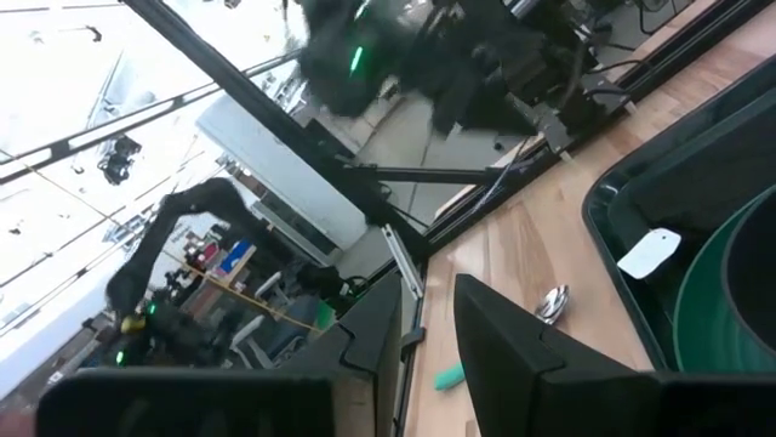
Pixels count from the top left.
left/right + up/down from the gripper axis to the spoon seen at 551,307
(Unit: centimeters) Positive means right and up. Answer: (15.9, -17.4)
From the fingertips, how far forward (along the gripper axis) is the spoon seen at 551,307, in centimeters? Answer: 25.8
